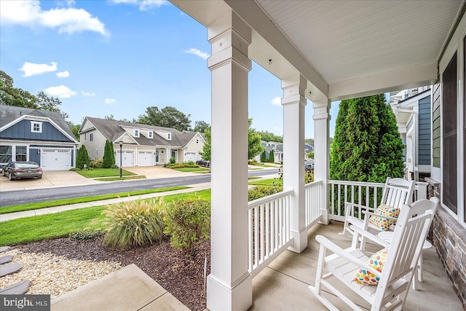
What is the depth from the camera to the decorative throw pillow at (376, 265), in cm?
134.7
